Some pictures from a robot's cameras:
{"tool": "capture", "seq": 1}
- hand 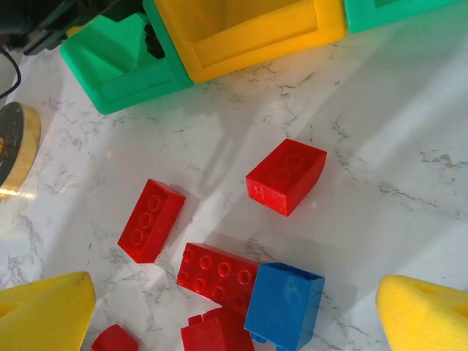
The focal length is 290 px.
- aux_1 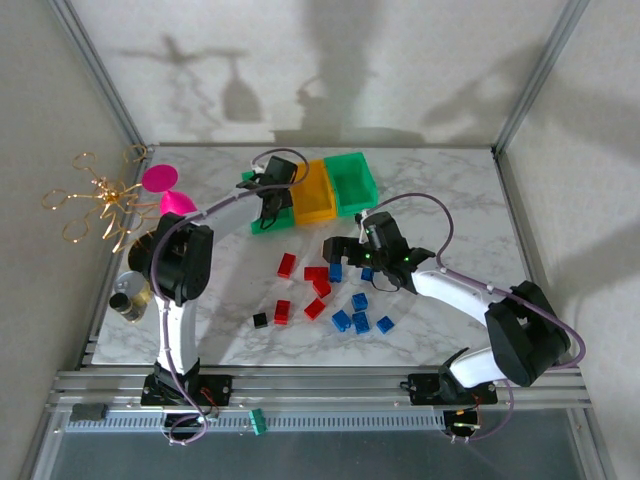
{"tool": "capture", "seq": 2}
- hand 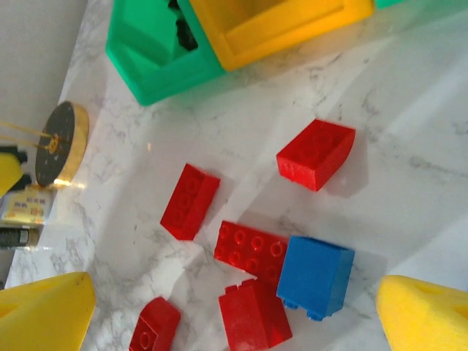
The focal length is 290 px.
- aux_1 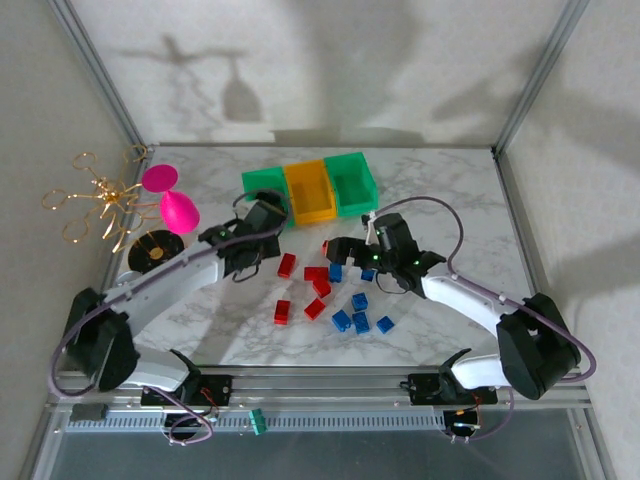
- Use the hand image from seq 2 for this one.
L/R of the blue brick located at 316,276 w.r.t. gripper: right
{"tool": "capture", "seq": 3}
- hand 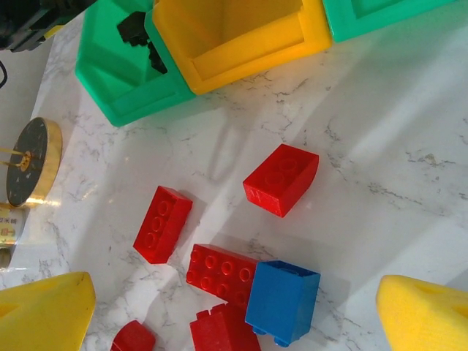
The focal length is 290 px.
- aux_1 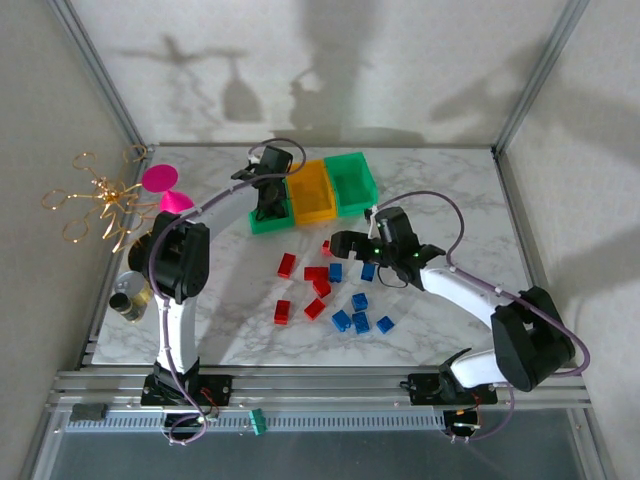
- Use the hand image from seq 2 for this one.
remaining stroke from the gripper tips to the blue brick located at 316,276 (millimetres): 57
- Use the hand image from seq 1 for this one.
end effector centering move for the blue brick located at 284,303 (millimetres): 26 right; 56 down
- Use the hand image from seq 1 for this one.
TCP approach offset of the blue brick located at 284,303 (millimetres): 44
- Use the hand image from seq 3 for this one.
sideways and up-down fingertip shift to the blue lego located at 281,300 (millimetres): 27 right; 64 down
